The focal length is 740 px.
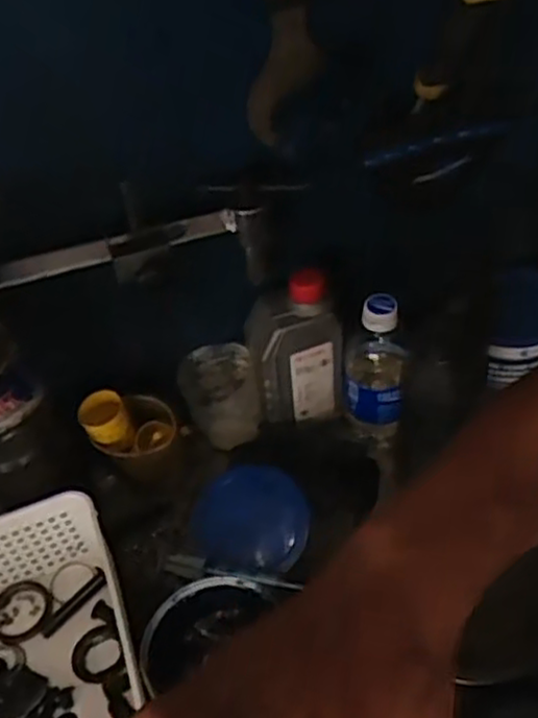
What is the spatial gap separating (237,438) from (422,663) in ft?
1.51

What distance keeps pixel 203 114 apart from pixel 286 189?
0.08 meters

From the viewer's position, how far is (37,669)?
584 mm

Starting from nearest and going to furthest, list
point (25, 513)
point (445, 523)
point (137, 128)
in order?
point (445, 523), point (137, 128), point (25, 513)

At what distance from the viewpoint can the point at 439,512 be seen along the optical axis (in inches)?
12.99

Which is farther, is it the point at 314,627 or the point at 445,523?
the point at 445,523

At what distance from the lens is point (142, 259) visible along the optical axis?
1.818 ft

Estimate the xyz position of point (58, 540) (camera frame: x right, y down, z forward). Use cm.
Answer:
(-17.4, 15.0, 62.8)

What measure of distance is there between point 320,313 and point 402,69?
226 mm

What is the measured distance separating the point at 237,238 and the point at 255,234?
16 mm

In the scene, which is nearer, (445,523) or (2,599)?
(445,523)

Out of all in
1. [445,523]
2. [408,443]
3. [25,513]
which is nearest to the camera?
[445,523]

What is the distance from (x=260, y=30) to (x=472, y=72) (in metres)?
0.17

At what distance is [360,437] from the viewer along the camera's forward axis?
733mm

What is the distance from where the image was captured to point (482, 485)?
0.34 m

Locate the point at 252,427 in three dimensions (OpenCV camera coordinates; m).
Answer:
(-0.015, 0.065, 0.710)

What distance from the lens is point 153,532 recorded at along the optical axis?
0.68 m

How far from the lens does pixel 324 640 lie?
278 millimetres

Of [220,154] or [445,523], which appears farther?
[220,154]

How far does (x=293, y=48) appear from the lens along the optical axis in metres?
0.54

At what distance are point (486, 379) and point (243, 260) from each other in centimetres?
28.2

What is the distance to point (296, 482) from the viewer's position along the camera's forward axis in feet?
2.22

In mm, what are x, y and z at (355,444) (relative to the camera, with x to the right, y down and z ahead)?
(82, 81, 706)
